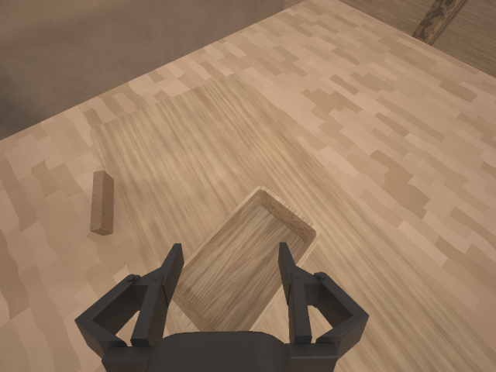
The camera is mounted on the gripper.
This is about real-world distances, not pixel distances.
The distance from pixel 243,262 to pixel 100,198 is 0.19 m.
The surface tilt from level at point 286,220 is 89 deg.
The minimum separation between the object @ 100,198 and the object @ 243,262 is 0.10 m.
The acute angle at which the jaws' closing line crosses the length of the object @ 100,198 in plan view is 76 deg.
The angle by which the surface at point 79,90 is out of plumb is 0 deg.
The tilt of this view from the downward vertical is 26 deg.
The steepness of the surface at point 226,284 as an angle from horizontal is 0 deg.
